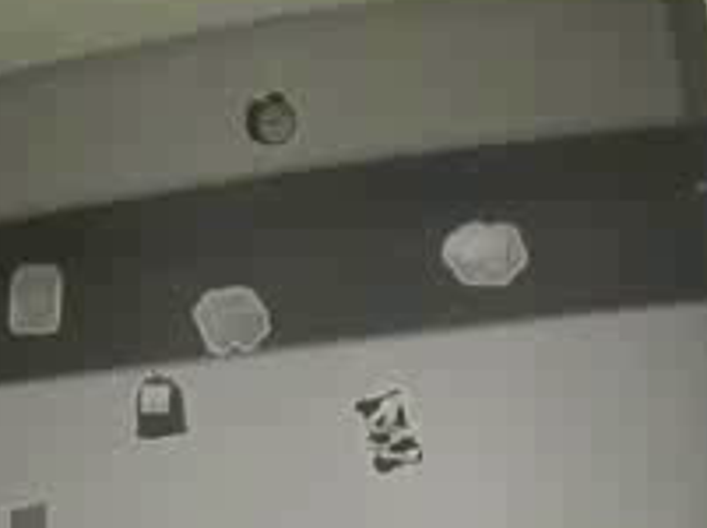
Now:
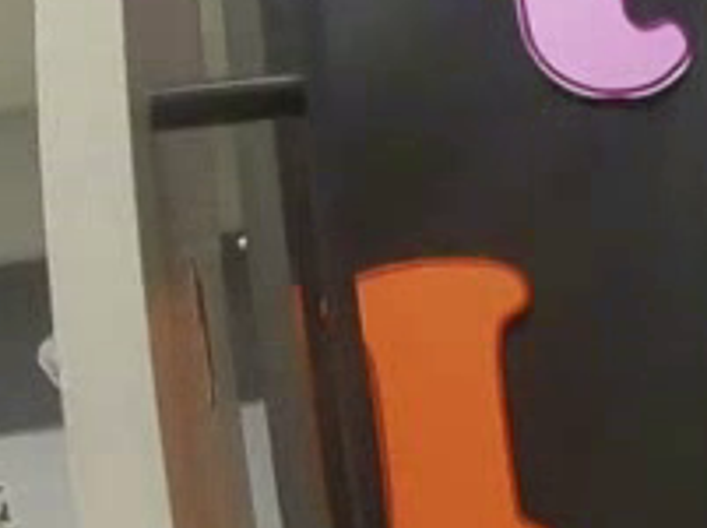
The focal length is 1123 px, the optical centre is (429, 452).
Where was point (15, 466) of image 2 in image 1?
[415, 367]
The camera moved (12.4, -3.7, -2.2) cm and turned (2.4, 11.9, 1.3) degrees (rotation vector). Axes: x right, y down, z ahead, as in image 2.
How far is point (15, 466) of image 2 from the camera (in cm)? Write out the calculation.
In image 1: (415, 367)
Lens distortion: too large to triangulate
Depth by eye ≈ 75.2 cm
